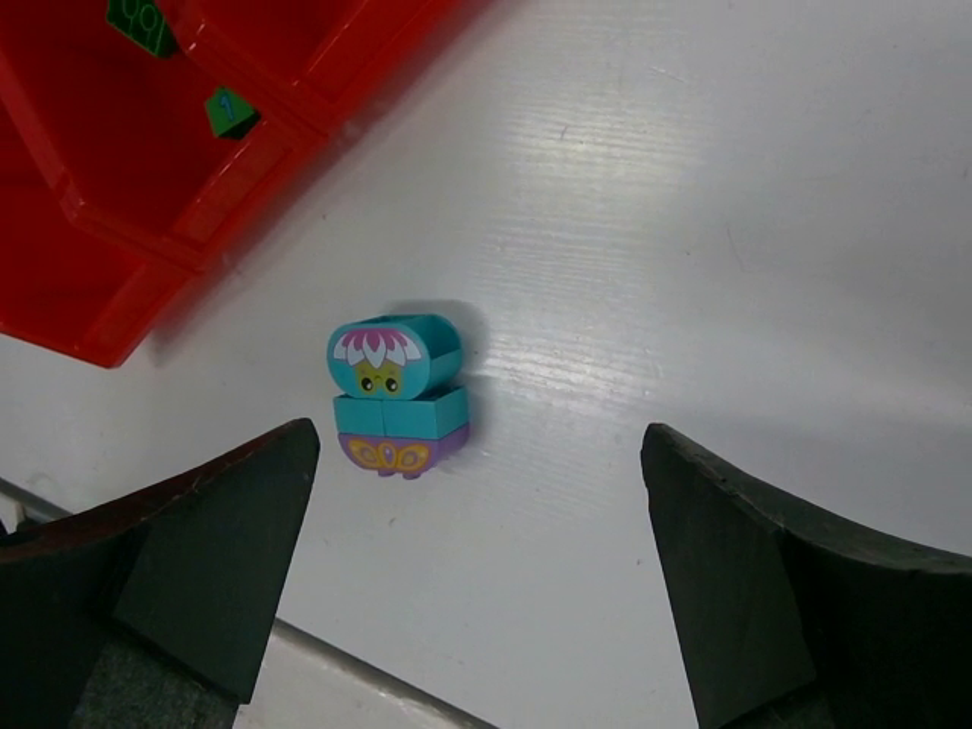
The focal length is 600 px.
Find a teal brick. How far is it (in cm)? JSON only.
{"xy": [427, 418], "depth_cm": 28.7}
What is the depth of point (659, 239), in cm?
25.2
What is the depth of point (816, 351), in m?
0.235
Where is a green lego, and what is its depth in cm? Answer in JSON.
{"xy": [234, 117], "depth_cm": 29.6}
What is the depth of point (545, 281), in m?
0.279
